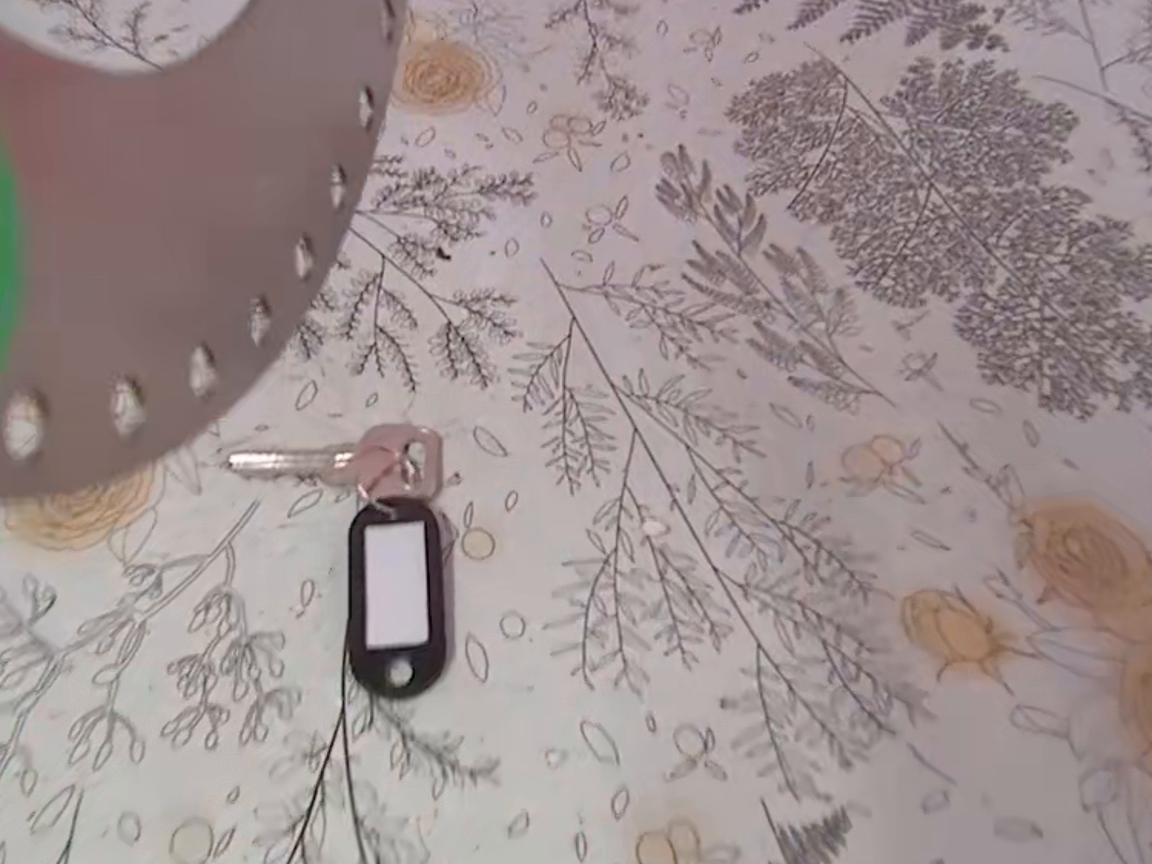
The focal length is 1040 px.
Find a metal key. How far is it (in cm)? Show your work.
Pixel: (386, 464)
Edges: (225, 461), (441, 461)
Size in the image = 441 - 225 = 216 px
Physical size ≈ 5.5 cm
Depth = focal length · physical size / size in the image = 1040 · 5.5 / 216 = 26.5 cm
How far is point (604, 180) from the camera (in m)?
0.317
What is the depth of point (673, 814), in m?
0.209
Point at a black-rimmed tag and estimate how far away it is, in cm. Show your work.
Pixel: (397, 643)
Edges: (397, 497), (397, 695)
Size in the image = 695 - 497 = 198 px
Physical size ≈ 4.6 cm
Depth = focal length · physical size / size in the image = 1040 · 4.6 / 198 = 24.2 cm
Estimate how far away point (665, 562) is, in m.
0.241
